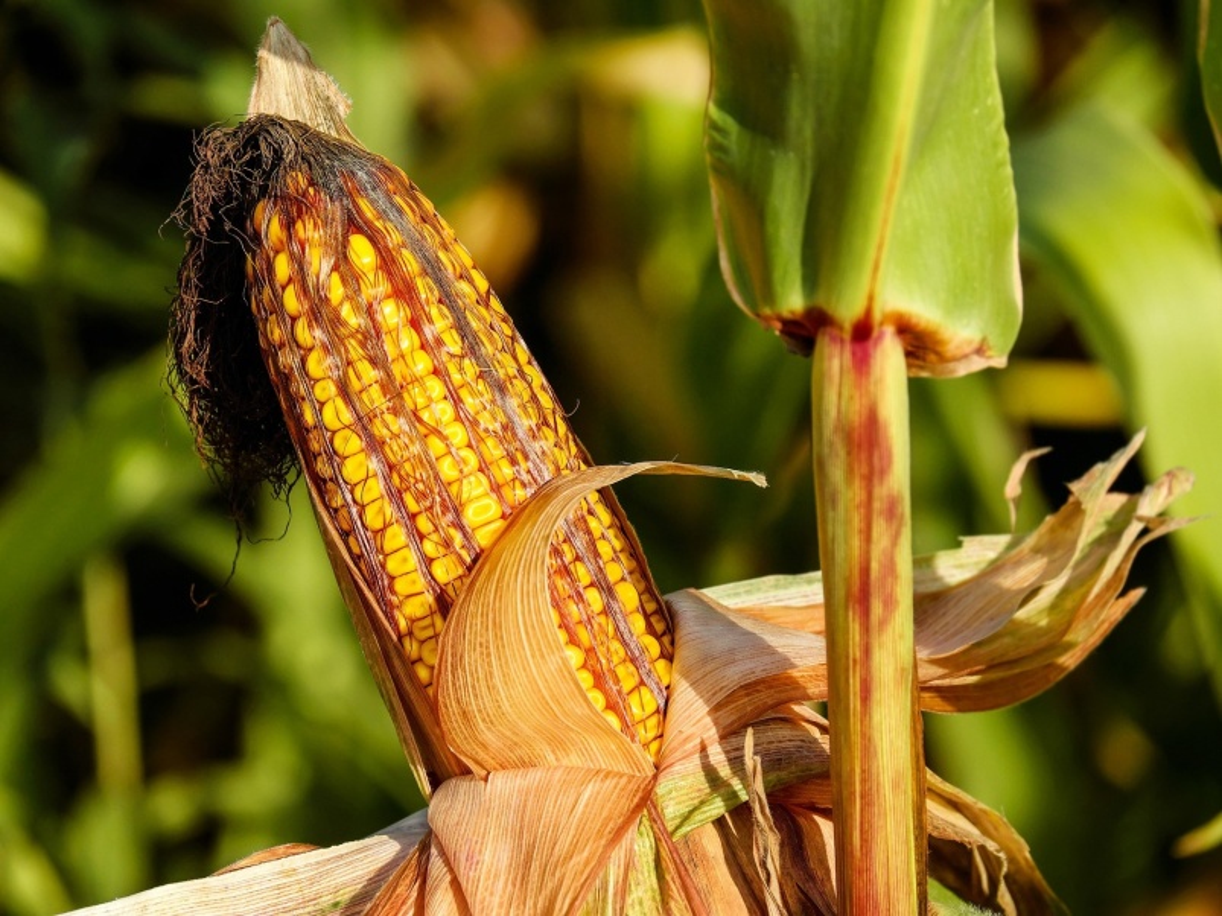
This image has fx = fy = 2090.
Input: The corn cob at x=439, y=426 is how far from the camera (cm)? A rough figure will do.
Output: It's 45cm away.
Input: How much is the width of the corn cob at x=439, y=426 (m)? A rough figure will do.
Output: Best guess: 0.05m.
